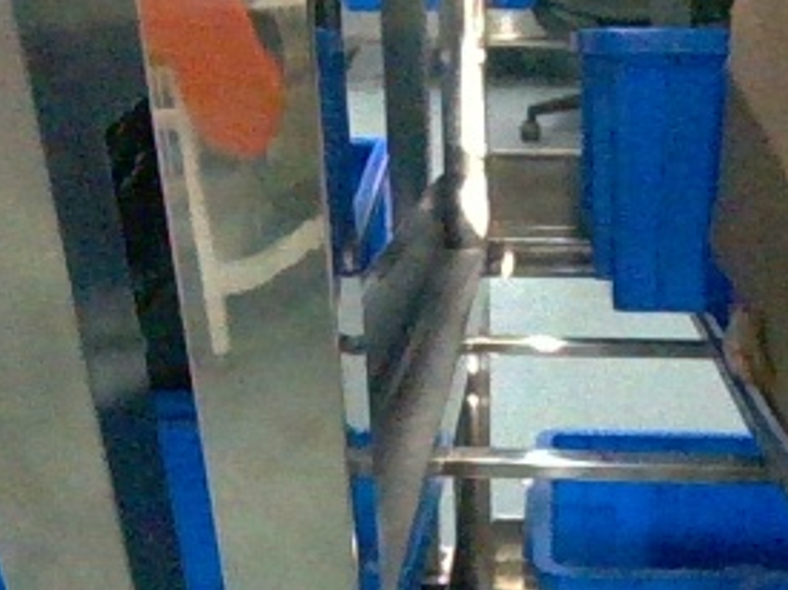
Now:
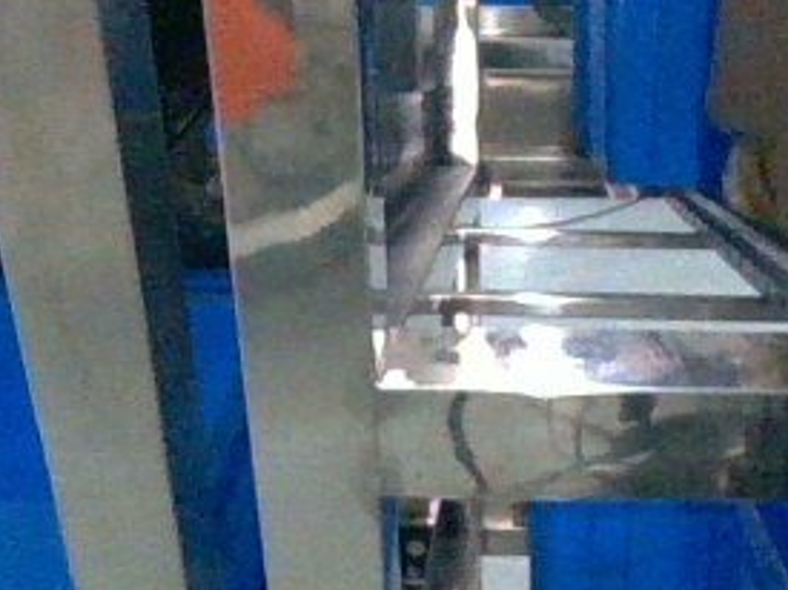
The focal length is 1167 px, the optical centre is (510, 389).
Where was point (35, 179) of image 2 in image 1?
[31, 519]
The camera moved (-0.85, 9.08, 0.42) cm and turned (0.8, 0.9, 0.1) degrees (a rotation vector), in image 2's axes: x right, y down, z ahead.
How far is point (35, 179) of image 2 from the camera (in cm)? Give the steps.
Same point in image 1: (31, 519)
Lens distortion: small
Corrected for the turn = (31, 519) rotated by (-0.8, -0.9, -0.1) degrees = (9, 537)
Disparity in y = 537 - 179 = 358 px
Pixels from centre = 537 - 389 = 148 px
Depth = (focal length * move down - pixels from centre * move ahead) / disparity = (1167 * 9.08 - 148 * 0.42) / 358 = (10596.36 - 62.16) / 358 = 10534.2 / 358 = 29.4 cm
